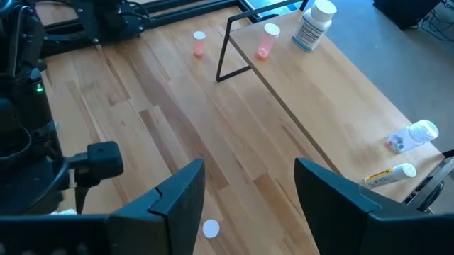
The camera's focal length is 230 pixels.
(1) Would rotating the camera to the right push the white-capped bottle at (316, 22) further from the centre of view?
Solution: no
(2) On a round trip from its current spot to the white-capped bottle at (316, 22) and back, does the gripper's outbound leg head left in the camera view?
Solution: no
